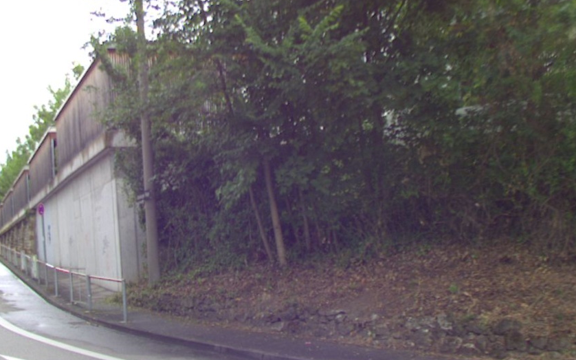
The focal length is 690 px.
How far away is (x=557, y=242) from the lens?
36.6ft

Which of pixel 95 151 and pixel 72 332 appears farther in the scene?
pixel 95 151

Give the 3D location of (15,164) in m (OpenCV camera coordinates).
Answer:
(-22.57, -1.34, 54.79)

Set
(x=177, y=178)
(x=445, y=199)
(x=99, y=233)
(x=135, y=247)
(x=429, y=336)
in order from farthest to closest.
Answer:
1. (x=99, y=233)
2. (x=135, y=247)
3. (x=177, y=178)
4. (x=445, y=199)
5. (x=429, y=336)

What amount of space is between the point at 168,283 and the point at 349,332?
22.6ft

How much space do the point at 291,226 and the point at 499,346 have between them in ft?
18.1

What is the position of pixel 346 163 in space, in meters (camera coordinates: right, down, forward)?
(1.10, -0.29, 13.84)

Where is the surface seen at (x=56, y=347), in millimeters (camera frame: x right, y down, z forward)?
(-4393, 3064, 12353)

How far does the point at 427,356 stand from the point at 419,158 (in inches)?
142

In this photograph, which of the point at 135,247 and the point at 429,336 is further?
the point at 135,247

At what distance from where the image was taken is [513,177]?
37.0 ft

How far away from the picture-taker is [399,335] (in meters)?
10.7

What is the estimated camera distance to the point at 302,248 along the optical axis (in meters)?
14.8

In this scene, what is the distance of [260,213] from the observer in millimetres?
14811

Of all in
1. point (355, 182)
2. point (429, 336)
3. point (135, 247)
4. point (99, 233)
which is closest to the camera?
point (429, 336)

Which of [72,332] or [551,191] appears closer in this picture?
[551,191]

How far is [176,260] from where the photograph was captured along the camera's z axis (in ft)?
57.5

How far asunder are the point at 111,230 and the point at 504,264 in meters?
12.3

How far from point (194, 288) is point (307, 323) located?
13.3 ft

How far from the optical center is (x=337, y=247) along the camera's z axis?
14.0 m

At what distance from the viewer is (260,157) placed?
1291cm

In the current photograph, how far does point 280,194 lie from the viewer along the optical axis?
12590 millimetres

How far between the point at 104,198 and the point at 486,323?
1382 cm
